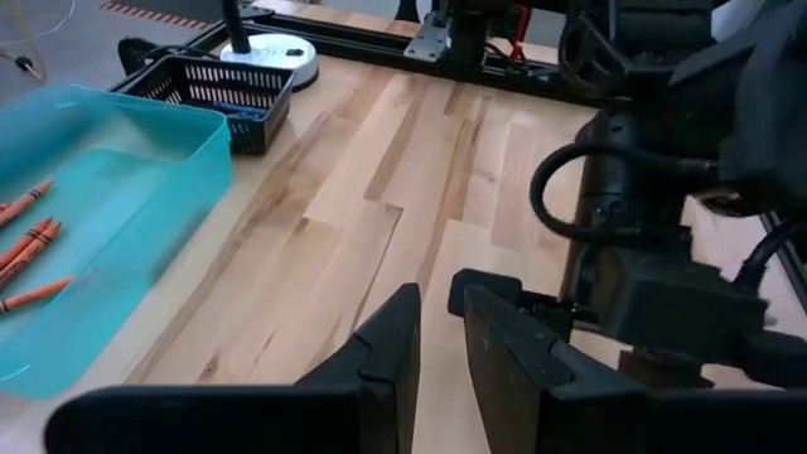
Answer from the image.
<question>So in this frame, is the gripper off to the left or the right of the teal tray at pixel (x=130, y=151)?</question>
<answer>right</answer>
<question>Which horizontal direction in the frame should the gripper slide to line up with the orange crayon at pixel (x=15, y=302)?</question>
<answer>left</answer>
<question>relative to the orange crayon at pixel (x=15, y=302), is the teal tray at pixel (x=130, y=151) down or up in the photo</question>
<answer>up</answer>
